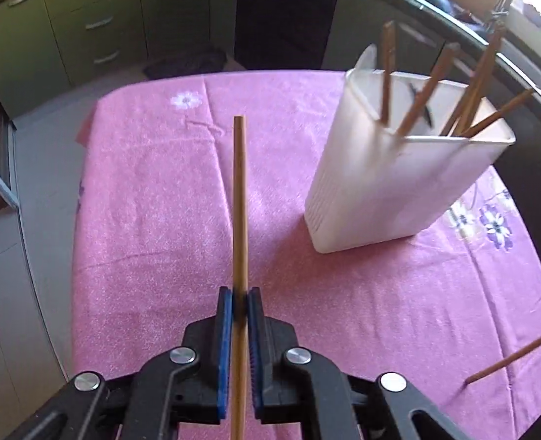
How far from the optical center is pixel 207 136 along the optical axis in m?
0.34

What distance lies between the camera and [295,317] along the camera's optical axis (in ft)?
0.81

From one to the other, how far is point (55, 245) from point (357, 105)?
1181 mm

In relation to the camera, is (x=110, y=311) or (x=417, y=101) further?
(x=110, y=311)

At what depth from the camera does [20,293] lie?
2.702 feet

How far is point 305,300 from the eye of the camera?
25.7cm

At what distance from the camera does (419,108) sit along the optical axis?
12.2cm

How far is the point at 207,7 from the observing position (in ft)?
4.62

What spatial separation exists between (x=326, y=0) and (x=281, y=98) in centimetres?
76.9

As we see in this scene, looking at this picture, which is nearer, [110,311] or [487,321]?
[110,311]

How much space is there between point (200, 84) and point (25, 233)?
1.08m

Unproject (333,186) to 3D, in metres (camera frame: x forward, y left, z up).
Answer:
(0.217, -0.046, 0.024)

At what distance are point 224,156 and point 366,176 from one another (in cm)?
18.9

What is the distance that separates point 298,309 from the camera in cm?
25.2

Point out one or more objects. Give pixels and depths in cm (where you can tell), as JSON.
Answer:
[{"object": "light chopstick", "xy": [239, 195]}, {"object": "pink tablecloth", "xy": [152, 205], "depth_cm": 28.3}, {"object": "white utensil holder", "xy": [394, 175], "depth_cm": 17.6}]

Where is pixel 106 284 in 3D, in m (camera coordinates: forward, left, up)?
(0.236, 0.143, -0.057)

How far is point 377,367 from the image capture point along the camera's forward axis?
23.3 centimetres

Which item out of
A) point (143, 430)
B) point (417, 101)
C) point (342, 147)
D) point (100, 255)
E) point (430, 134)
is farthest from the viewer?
point (100, 255)
